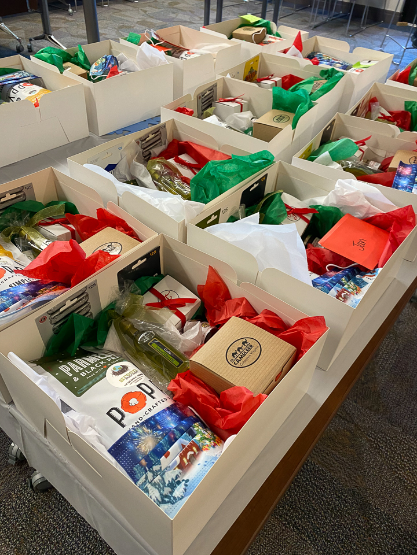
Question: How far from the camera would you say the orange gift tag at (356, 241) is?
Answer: Maybe 100.6 centimetres.

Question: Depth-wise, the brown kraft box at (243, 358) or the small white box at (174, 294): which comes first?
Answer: The brown kraft box is closer to the camera.

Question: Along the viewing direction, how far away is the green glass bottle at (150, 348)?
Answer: Looks like 85.4 centimetres.

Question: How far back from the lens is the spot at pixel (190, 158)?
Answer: Somewhere near 126.1 centimetres.

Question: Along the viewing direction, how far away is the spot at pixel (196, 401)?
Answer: 76.9 centimetres or so.

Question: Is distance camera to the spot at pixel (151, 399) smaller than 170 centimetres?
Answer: Yes

